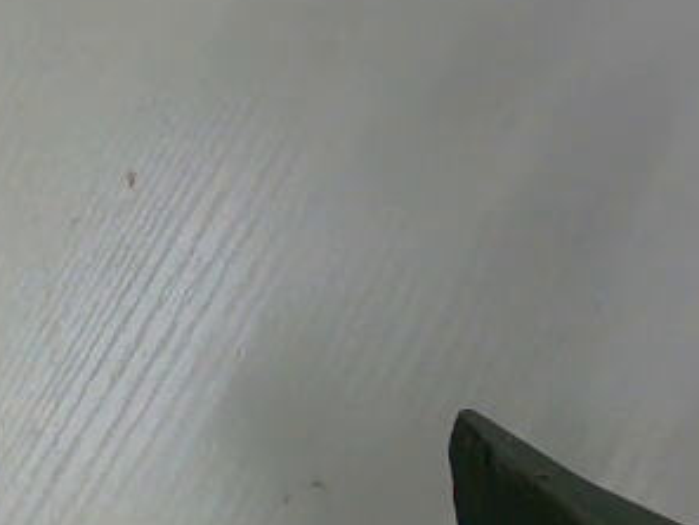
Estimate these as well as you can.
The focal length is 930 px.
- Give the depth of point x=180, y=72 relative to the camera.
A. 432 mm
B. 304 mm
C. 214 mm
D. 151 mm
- C
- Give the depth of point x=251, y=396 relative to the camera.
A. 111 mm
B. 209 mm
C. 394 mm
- B
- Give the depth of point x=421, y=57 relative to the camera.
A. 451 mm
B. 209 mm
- B
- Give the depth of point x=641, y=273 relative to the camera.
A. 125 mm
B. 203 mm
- B
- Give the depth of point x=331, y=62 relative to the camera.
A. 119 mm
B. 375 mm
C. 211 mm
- C
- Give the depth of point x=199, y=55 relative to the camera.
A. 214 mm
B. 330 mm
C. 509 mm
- A
